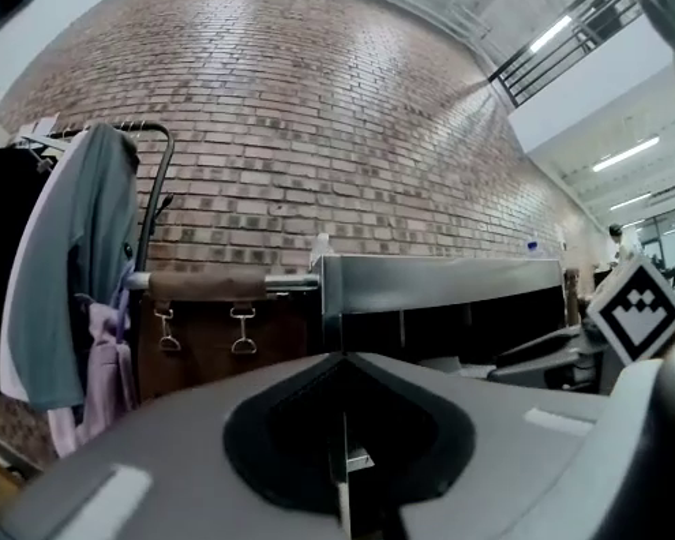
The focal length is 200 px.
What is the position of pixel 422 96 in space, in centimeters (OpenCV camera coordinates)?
(63.3, -130.1, 116.8)

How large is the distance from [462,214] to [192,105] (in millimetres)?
1512

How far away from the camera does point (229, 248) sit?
656 mm

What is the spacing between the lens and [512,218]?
127.4 cm

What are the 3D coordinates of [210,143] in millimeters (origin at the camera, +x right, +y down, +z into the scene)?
(-519, -500, 670)

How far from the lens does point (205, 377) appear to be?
0.236 m

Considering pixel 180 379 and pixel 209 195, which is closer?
pixel 180 379

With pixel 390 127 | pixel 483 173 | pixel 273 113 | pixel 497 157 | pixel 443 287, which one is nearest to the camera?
pixel 443 287

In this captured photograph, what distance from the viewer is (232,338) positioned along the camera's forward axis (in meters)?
0.246

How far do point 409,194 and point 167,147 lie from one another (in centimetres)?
99.1

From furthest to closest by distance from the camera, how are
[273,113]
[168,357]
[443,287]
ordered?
[273,113]
[443,287]
[168,357]

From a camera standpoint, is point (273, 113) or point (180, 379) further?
point (273, 113)

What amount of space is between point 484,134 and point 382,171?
144.7 cm

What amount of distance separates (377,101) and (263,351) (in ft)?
4.523

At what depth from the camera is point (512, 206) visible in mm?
1312

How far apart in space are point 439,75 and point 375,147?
1575 mm

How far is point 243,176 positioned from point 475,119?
2064 millimetres

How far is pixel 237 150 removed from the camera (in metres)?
0.704

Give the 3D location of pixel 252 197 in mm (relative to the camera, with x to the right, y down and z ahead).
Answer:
(-315, -266, 703)

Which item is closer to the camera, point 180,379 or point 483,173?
point 180,379

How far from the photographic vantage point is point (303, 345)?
11.21 inches

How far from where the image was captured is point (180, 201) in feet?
2.024

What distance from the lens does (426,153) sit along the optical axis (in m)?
1.044
